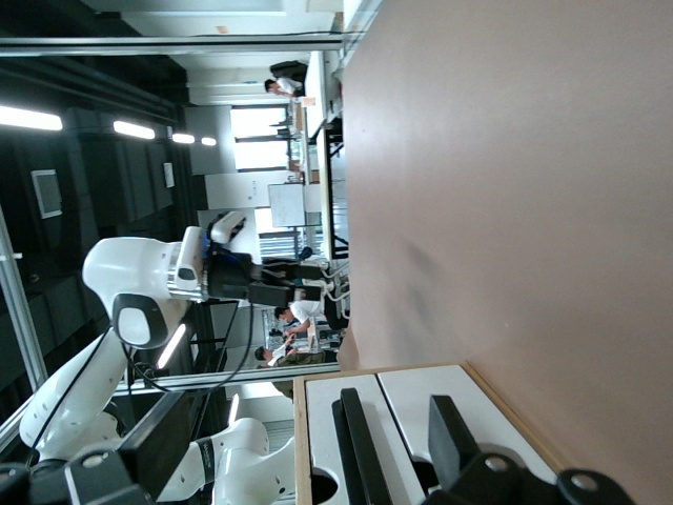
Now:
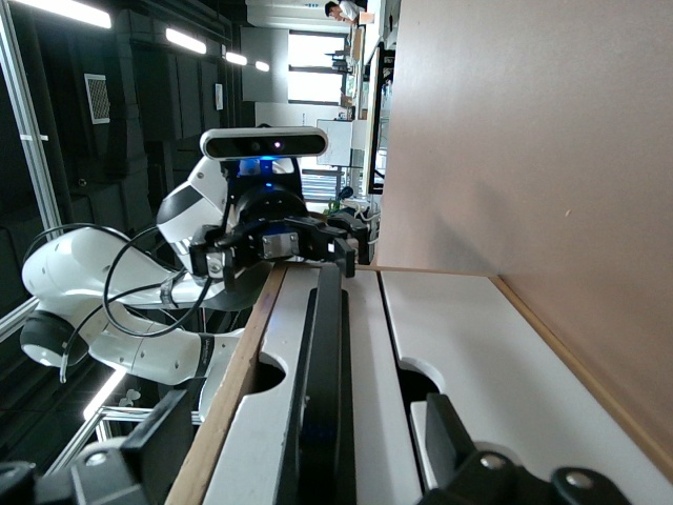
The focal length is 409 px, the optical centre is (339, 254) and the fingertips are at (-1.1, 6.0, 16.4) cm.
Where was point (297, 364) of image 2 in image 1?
[344, 473]
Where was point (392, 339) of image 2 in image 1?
[402, 437]
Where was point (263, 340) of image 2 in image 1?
[311, 456]
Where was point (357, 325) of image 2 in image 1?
[374, 430]
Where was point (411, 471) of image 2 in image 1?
out of view
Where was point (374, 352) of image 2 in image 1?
[393, 453]
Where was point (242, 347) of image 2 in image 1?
[300, 466]
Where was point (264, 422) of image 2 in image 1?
out of view
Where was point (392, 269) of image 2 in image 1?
[386, 370]
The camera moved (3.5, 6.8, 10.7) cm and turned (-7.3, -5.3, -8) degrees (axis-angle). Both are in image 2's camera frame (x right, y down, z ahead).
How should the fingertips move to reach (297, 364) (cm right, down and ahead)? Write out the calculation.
Match in image 1: (344, 473)
Lens distortion: small
Corrected for the turn = (344, 473) rotated by (7.3, 5.3, 8) degrees = (355, 412)
Shift in x = 355 − 297 = 58 px
Pixels from centre = 355 − 339 = 16 px
Depth = (focal length × move right − pixels from centre × move ahead) ÷ shift = (409 × 3.5 − 16 × 10.7) ÷ 58 = (1431.5 − 171.2) ÷ 58 = 1260.3 ÷ 58 = 21.7 cm
Right of the camera = (x − centre x) × depth ÷ focal length = (297 − 339) × 21.7 ÷ 409 = -2.2 cm
Down from the camera = (y − centre y) × depth ÷ focal length = (364 − 254) × 21.7 ÷ 409 = 5.8 cm
From the fingertips = (right, down, depth) − fingertips = (-2.2, 5.8, 21.7) − (-1.1, 6.0, 16.4) = (-1.1, -0.2, 5.3) cm
Would the fingertips close on that exact spot? no
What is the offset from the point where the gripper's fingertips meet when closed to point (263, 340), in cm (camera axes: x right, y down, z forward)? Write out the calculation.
Match in image 1: (311, 456)
Lens distortion: small
Corrected for the turn = (311, 456) rotated by (7.3, 5.3, 8) degrees = (326, 391)
Shift in x = 326 − 263 = 63 px
Pixels from centre = 326 − 339 = -13 px
Depth = (focal length × move right − pixels from centre × move ahead) ÷ shift = (409 × 3.5 − (-13) × 10.7) ÷ 63 = (1431.5 − (-139.1)) ÷ 63 = 1570.6 ÷ 63 = 24.9 cm
Right of the camera = (x − centre x) × depth ÷ focal length = (263 − 339) × 24.9 ÷ 409 = -4.6 cm
Down from the camera = (y − centre y) × depth ÷ focal length = (340 − 254) × 24.9 ÷ 409 = 5.2 cm
From the fingertips = (right, down, depth) − fingertips = (-4.6, 5.2, 24.9) − (-1.1, 6.0, 16.4) = (-3.5, -0.8, 8.5) cm
Would the fingertips close on that exact spot? no
